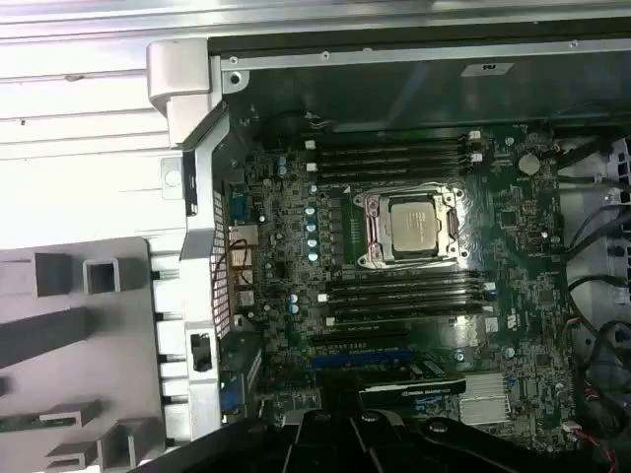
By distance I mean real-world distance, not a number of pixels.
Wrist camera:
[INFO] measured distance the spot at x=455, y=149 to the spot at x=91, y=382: 40.1 cm
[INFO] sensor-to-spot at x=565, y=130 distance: 36.8 cm
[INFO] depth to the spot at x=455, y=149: 35.8 cm
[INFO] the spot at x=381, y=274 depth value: 35.5 cm
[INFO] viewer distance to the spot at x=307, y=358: 35.3 cm
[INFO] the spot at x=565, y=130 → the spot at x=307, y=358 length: 32.5 cm
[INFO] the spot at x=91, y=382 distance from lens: 35.9 cm
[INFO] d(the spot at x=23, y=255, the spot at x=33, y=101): 15.6 cm
